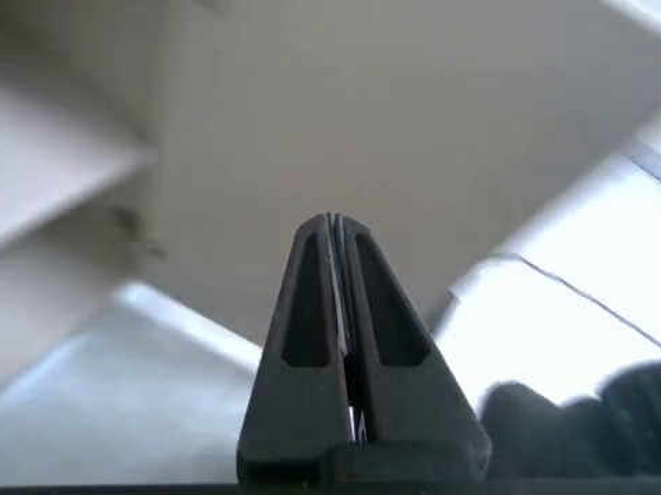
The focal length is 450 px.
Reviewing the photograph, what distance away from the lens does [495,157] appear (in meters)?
0.353

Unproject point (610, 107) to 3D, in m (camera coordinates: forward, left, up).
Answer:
(0.304, -0.182, 0.091)

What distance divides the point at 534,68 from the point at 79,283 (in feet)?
2.120

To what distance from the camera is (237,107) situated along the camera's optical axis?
41.7 cm

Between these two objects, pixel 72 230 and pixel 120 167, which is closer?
pixel 120 167

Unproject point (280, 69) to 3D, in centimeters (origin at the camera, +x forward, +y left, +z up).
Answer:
(37.4, 4.3, 14.9)

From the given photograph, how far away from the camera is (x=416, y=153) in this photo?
0.375 m

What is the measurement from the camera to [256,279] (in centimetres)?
58.2

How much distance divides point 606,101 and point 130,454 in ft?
2.416

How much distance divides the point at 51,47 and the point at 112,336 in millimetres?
462

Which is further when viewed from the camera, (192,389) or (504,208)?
(192,389)

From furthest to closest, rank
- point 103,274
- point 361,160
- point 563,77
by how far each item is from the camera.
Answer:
point 103,274 → point 361,160 → point 563,77

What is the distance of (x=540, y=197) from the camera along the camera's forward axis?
0.362 metres

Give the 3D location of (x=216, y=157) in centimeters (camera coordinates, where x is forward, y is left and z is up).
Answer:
(46.8, 12.1, 9.5)

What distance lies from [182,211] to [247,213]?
0.102 meters

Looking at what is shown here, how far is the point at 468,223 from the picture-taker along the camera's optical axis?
0.401 metres

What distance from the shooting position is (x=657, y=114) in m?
0.298

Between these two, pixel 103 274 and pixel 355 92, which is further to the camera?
pixel 103 274

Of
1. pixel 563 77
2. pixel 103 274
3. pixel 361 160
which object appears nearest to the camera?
pixel 563 77

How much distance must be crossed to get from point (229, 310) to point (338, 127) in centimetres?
37.0

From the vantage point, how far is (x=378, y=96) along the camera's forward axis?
35.5 cm

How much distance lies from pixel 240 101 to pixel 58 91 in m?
0.253

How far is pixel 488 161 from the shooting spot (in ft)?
1.171
